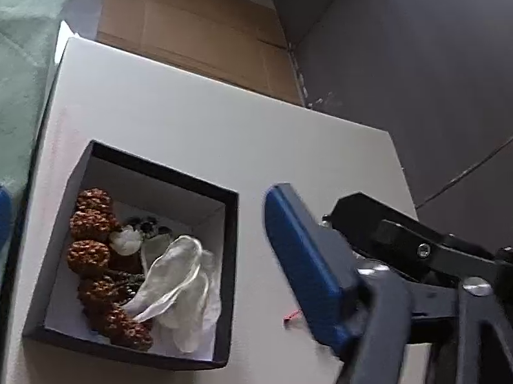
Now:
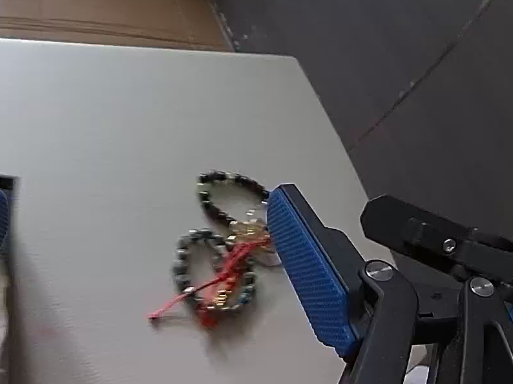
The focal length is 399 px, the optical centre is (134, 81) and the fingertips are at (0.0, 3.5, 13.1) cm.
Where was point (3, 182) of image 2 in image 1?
[229, 197]
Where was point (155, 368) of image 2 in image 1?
[283, 360]
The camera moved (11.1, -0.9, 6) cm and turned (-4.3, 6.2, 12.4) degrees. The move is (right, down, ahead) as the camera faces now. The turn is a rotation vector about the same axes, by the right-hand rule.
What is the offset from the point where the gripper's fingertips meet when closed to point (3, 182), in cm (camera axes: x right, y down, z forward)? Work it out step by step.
Same point in image 1: (229, 197)
Lens distortion: too large to triangulate
Depth: about 18.9 cm
Right of the camera: about -6.6 cm
Down from the camera: about 5.1 cm
From the fingertips = (right, down, depth) - fingertips = (-6.6, 5.1, 18.9) - (0.0, 3.5, 13.1) = (-6.6, 1.6, 5.8) cm
If I closed now, would that point be between the fingertips? no
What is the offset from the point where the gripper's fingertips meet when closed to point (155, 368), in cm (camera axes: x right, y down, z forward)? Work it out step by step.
Same point in image 1: (283, 360)
Lens distortion: too large to triangulate
Depth: about 19.1 cm
Right of the camera: about 1.2 cm
Down from the camera: about 17.0 cm
From the fingertips = (right, down, depth) - fingertips = (1.2, 17.0, 19.1) - (0.0, 3.5, 13.1) = (1.2, 13.5, 6.0) cm
If I closed now, would that point be between the fingertips? no
